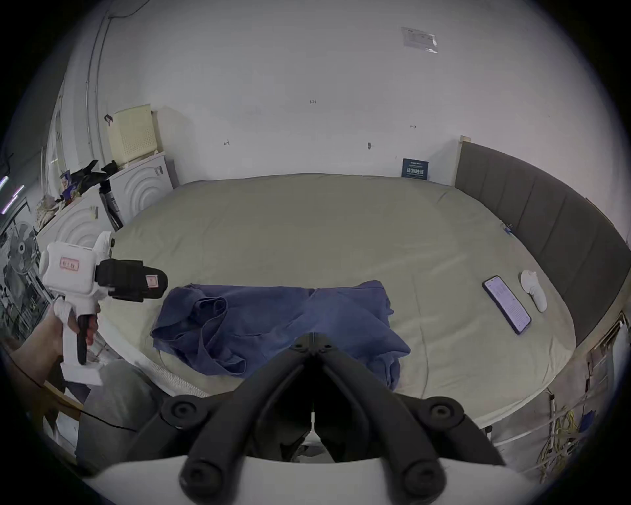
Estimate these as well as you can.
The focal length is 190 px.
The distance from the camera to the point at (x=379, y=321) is 0.238 metres.
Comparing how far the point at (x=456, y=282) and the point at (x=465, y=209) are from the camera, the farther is the point at (x=465, y=209).
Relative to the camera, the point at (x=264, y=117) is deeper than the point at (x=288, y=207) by 0.296 metres.
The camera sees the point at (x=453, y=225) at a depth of 0.525 metres.
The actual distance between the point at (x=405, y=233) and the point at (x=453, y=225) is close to 0.220 metres.
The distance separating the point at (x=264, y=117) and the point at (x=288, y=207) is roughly 0.797 metres.
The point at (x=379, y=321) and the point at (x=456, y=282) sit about 0.259 metres from each other.
